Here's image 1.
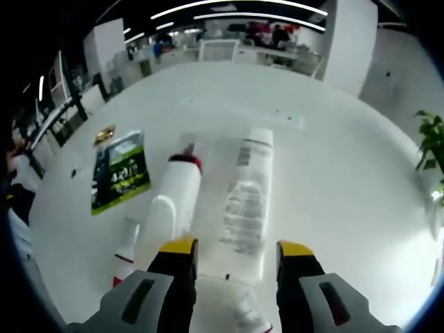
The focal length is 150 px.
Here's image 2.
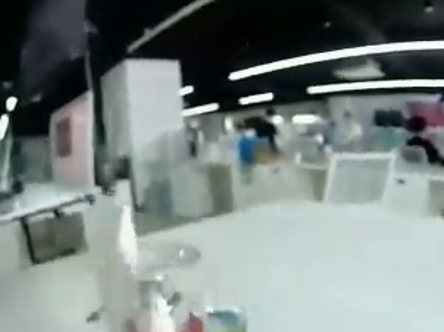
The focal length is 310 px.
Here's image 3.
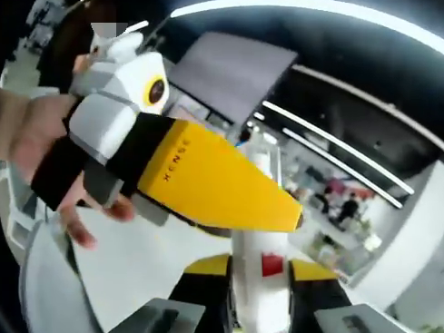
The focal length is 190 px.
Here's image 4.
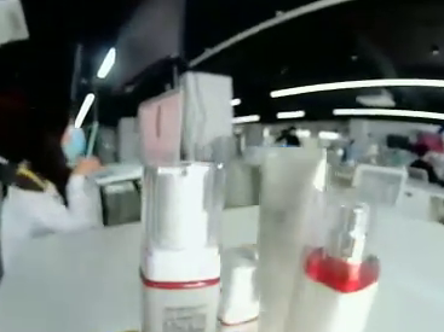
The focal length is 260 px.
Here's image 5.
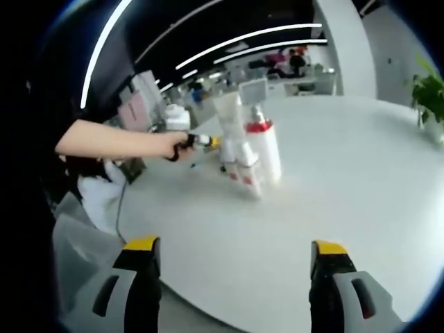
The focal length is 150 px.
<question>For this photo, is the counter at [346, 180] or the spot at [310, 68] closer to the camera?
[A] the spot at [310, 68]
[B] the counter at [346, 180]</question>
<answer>B</answer>
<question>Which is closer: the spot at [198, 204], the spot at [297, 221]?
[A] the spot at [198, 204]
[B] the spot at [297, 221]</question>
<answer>B</answer>
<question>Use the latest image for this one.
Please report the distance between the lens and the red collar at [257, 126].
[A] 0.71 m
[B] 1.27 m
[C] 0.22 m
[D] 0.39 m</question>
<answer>C</answer>
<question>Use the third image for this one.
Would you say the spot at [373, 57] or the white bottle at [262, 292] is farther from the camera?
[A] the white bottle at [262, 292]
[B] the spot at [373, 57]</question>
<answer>B</answer>
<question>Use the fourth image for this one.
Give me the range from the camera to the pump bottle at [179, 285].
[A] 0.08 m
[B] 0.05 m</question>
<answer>A</answer>
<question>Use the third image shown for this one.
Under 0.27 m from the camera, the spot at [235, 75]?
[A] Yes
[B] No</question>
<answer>B</answer>
